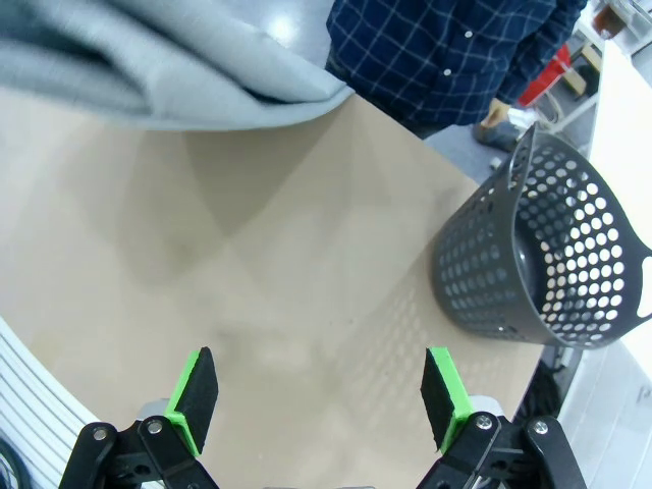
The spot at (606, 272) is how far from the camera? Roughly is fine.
41 centimeters

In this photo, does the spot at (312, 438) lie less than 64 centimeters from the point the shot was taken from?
Yes

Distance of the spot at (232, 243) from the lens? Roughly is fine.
45 centimeters

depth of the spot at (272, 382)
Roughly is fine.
42 centimeters

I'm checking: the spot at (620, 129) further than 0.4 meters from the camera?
Yes

